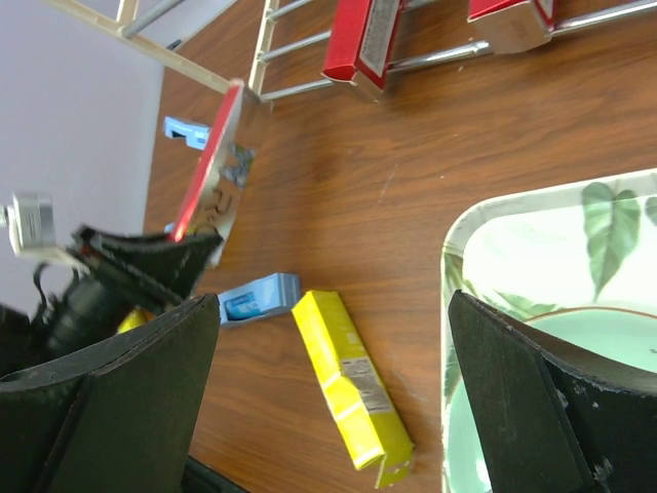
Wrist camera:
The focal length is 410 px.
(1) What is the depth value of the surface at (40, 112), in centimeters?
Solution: I'd say 69.6 centimeters.
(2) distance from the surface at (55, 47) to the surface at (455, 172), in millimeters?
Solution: Around 773 millimeters.
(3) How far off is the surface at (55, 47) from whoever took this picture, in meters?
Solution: I'd say 0.717 meters.
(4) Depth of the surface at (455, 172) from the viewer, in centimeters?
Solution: It's 34.3 centimeters away.
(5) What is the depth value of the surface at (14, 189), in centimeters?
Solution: That's 66.6 centimeters.
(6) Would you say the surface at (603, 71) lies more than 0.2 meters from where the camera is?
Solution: Yes
